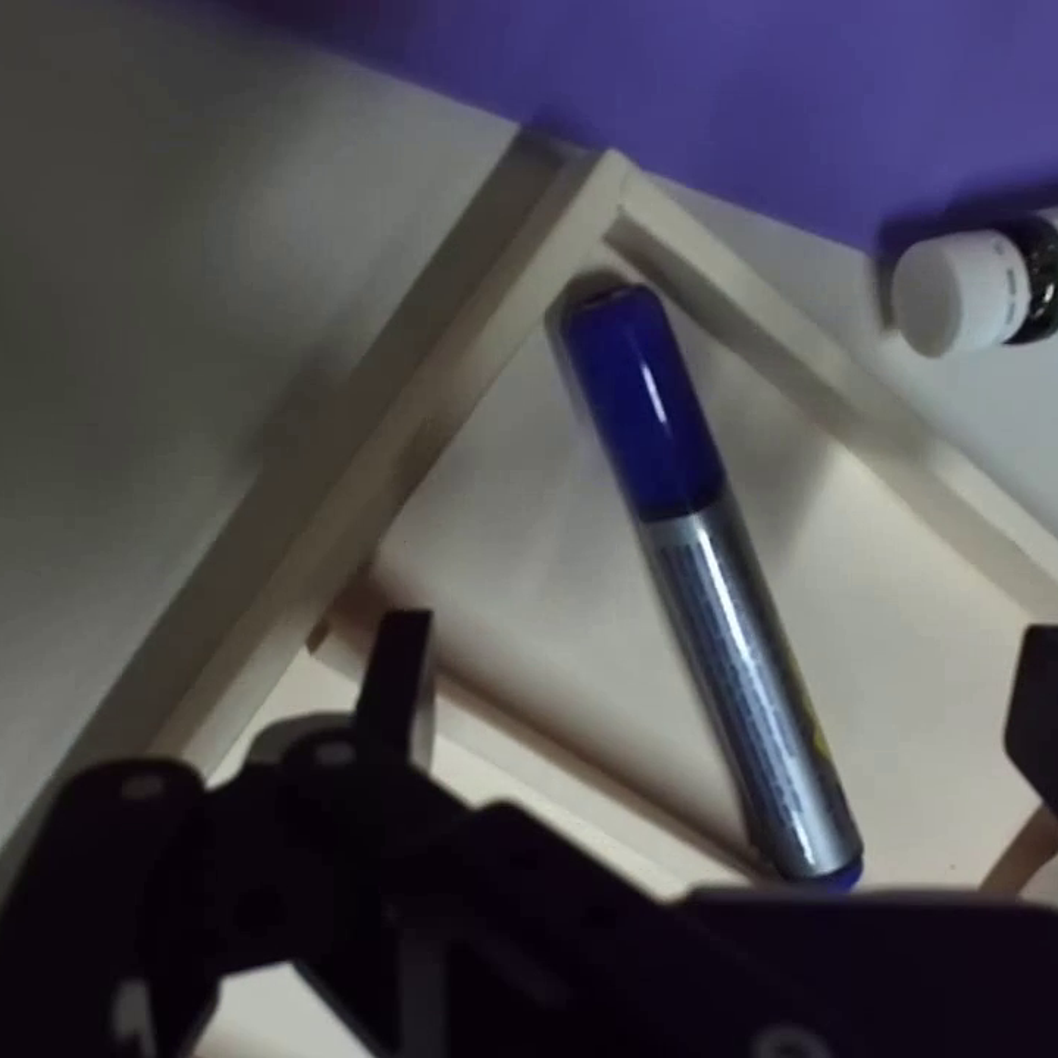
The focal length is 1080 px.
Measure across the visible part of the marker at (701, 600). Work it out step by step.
Physical size: about 1.9 cm
Edge pixels: (666, 614), (761, 577)
Size in pixels = sqrt((761 - 666)^2 + (614 - 577)^2) = 102 px
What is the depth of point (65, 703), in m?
0.185
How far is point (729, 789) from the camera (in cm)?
22.2
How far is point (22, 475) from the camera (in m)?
0.175
